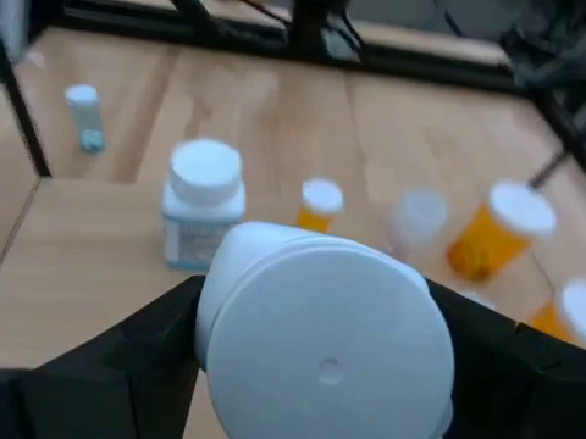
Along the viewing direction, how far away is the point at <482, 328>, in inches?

I'd say 2.9 inches.

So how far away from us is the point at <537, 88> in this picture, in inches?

It's about 24.8 inches away.

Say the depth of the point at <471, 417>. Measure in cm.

Approximately 7.5 centimetres.

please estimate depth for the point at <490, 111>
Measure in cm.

Approximately 59.6 centimetres.

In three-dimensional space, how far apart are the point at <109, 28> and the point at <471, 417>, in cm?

Just about 61.9 centimetres.

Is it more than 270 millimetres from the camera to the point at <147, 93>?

yes

